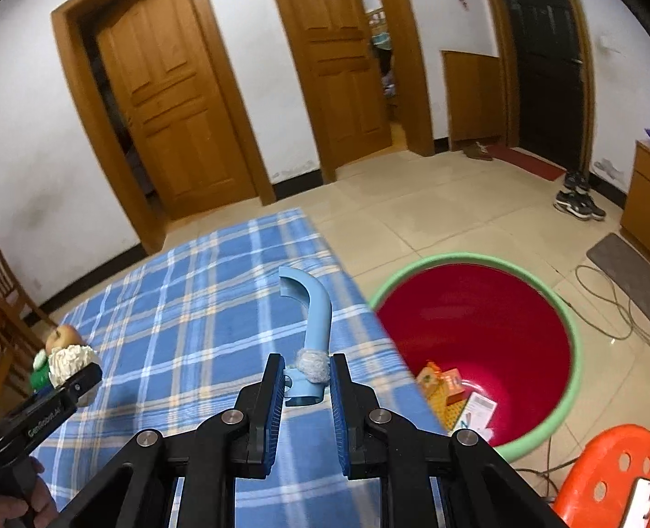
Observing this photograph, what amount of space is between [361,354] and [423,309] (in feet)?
0.515

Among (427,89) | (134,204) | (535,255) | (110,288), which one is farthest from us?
(427,89)

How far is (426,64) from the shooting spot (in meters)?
1.641

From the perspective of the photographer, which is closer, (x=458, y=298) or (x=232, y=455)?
(x=232, y=455)

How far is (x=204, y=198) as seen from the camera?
1993 mm

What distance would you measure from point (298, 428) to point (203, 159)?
203.8 centimetres

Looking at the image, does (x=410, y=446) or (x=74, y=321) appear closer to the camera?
(x=410, y=446)

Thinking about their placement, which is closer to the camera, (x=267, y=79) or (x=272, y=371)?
(x=272, y=371)

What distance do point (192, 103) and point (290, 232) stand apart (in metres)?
1.760

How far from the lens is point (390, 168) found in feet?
6.500

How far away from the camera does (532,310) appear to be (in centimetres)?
27.0

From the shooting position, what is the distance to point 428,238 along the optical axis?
125.3 cm

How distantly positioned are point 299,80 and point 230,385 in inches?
70.01

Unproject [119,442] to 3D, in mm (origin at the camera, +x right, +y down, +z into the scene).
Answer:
(-204, 173, 184)

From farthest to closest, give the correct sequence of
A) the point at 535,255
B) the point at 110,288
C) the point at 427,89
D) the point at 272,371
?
the point at 427,89 → the point at 535,255 → the point at 110,288 → the point at 272,371

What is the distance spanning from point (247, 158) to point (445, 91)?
1.619m

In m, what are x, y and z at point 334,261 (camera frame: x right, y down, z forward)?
(0.011, -0.003, 0.341)

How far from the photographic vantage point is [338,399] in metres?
0.085

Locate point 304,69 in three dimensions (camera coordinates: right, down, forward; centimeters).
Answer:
(-11.0, -122.2, 147.0)

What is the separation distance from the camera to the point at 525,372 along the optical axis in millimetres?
300

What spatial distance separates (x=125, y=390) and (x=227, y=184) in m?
1.915

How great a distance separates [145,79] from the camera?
1367 mm

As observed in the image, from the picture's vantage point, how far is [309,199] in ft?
5.905
